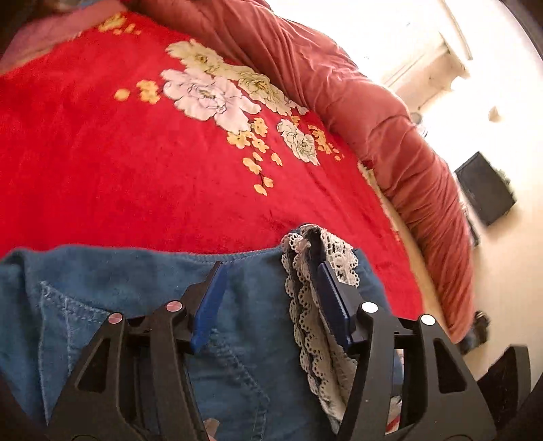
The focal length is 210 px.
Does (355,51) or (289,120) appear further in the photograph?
(355,51)

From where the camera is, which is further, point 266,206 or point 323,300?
point 266,206

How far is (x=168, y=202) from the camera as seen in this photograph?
5.30 inches

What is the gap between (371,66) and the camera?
7.632 ft

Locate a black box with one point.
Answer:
(485, 187)

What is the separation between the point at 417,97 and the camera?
2194mm

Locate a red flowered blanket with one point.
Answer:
[118,152]

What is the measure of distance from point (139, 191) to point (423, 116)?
11.607 ft

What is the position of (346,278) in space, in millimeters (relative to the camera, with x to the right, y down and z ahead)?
(59, 48, 152)

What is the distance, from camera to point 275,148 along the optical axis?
282 mm

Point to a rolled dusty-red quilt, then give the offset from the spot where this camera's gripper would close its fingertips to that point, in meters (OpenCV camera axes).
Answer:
[390, 129], offset (0.407, -0.336, 0.456)

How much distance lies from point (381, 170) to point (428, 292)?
0.45 meters

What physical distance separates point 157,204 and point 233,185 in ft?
0.25

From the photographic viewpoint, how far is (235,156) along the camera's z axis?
0.695 feet

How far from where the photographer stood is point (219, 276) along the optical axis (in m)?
0.10

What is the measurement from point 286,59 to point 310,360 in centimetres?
56.7

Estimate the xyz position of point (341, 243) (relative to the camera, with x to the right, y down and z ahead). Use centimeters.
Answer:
(5.9, 2.2, 16.5)

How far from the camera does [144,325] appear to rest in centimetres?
6.3

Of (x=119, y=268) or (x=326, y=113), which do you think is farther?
(x=326, y=113)

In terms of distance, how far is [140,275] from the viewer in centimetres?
8.5
